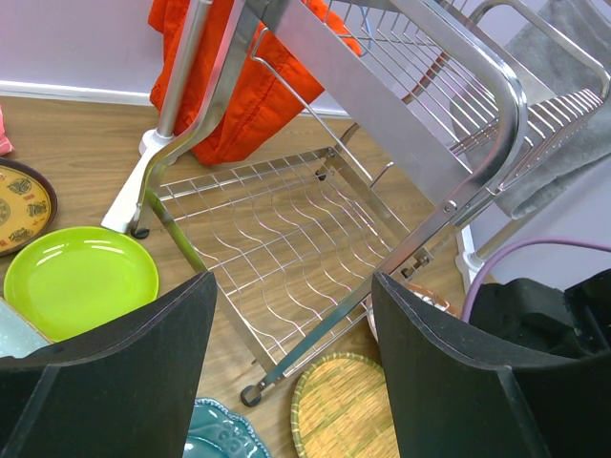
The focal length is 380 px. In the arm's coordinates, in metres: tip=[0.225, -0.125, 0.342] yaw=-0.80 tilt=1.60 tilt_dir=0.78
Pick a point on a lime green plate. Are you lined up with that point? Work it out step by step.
Lime green plate: at (77, 279)
Where the gripper would land if it went straight down: (158, 450)
Error right in the picture ≈ -0.134 m
Error up in the picture ≈ 0.164 m
Picture right, in the arm's axes = (cos(yaw), sin(yaw)) = (cos(-0.80), sin(-0.80)) = (0.697, -0.717)
Picture up, in the arm's axes = (-sin(yaw), cos(yaw)) = (0.717, 0.697)
Move = error right × picture right + error up × picture up = -0.134 × (0.697, -0.717) + 0.164 × (0.717, 0.697) = (0.024, 0.210) m
Target = tip + move = (0.225, -0.125) + (0.024, 0.210) = (0.249, 0.085) m
Length of the move = √(0.024² + 0.210²) = 0.211 m
Lined up (within 0.02 m)? 0.211 ≥ 0.02, so no
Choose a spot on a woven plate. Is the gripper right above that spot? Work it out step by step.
Woven plate: at (340, 409)
Where the gripper would land if it went straight down: (158, 450)
Error right in the picture ≈ 0.208 m
Error up in the picture ≈ 0.063 m
Picture right, in the arm's axes = (cos(yaw), sin(yaw)) = (cos(-0.80), sin(-0.80)) = (0.697, -0.717)
Picture up, in the arm's axes = (-sin(yaw), cos(yaw)) = (0.717, 0.697)
Move = error right × picture right + error up × picture up = 0.208 × (0.697, -0.717) + 0.063 × (0.717, 0.697) = (0.190, -0.105) m
Target = tip + move = (0.225, -0.125) + (0.190, -0.105) = (0.415, -0.230) m
Length of the move = √(0.190² + (-0.105)²) = 0.217 m
Lined up (within 0.02 m)? 0.217 ≥ 0.02, so no
